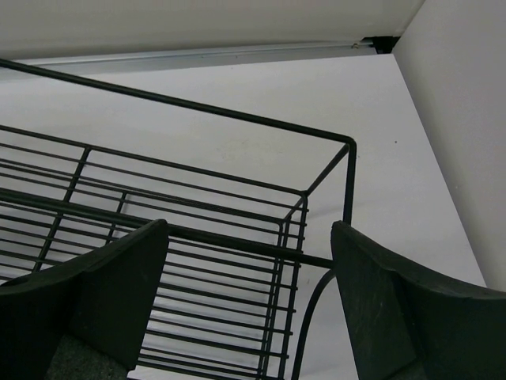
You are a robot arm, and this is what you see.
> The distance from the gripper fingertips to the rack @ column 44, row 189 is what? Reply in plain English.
The straight-line distance between the gripper tips and the rack @ column 44, row 189 is 37.1 centimeters.
